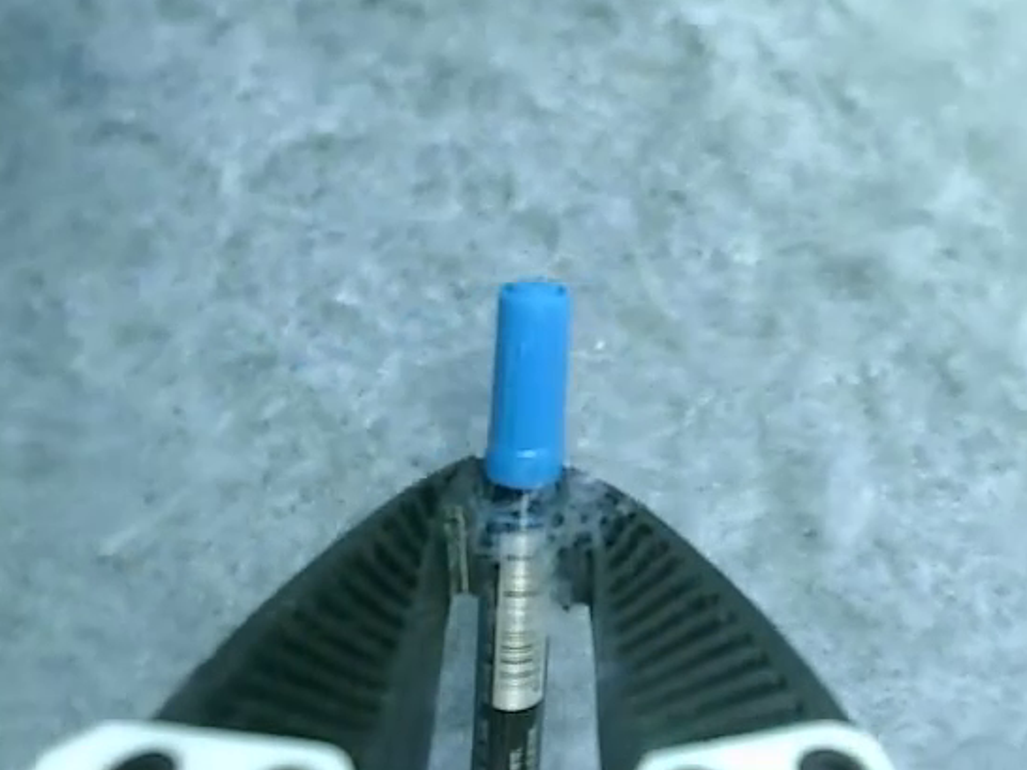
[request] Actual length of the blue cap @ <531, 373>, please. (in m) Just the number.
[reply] 0.028
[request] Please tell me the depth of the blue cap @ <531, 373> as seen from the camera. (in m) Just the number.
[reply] 0.113
